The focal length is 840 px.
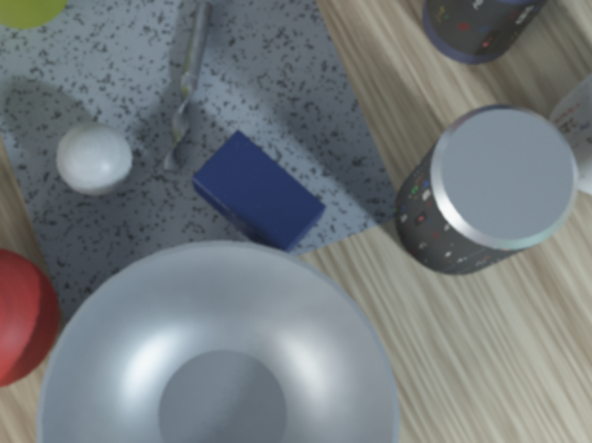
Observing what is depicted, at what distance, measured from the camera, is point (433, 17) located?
0.518 m

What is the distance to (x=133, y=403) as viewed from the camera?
1.564 ft

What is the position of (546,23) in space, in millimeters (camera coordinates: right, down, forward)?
(163, -129, 547)

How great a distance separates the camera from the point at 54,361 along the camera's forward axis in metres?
0.421

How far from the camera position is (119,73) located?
522mm

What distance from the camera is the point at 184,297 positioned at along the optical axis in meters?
0.473

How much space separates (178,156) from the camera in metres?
0.508

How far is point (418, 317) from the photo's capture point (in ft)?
1.657

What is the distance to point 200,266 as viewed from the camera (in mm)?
457

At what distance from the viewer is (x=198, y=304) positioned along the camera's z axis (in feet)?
1.572
